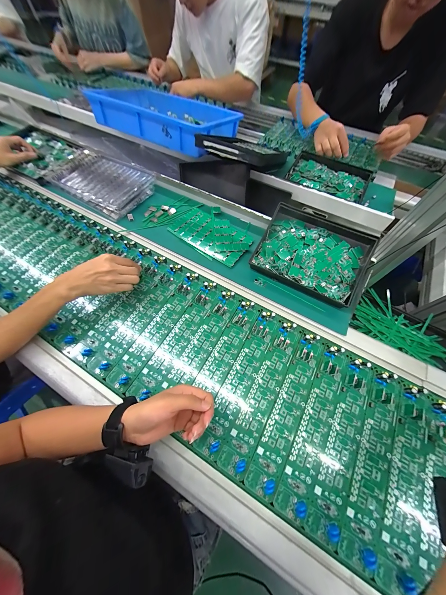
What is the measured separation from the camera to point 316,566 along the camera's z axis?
10.05 inches

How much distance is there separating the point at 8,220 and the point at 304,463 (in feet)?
2.982

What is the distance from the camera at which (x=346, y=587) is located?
0.248 metres

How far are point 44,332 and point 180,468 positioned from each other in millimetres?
368

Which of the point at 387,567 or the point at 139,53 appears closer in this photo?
the point at 387,567

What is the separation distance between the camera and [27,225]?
0.548m

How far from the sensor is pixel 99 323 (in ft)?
1.367

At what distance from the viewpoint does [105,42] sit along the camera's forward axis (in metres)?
1.089

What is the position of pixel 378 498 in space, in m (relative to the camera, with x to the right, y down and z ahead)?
(0.233, 0.299, 0.295)

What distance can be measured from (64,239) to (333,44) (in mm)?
1085

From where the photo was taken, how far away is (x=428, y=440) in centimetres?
32.8

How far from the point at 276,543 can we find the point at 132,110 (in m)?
0.983

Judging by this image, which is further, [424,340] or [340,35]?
[340,35]

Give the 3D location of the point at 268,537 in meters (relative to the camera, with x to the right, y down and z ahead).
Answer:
(0.062, 0.322, 0.265)

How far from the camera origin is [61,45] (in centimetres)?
114.5

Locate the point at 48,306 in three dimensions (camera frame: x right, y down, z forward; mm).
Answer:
(-319, 17, 362)

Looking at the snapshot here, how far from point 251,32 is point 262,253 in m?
0.883

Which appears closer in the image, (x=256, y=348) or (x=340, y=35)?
(x=256, y=348)

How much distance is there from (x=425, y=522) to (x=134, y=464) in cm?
41.8

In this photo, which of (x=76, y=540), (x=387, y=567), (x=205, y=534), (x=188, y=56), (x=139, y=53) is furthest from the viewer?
(x=139, y=53)

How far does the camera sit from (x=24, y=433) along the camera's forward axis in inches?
11.71

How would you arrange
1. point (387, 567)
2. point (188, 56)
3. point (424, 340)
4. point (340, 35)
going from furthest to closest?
point (188, 56) > point (340, 35) > point (424, 340) > point (387, 567)

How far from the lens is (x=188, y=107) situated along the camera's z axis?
2.455ft
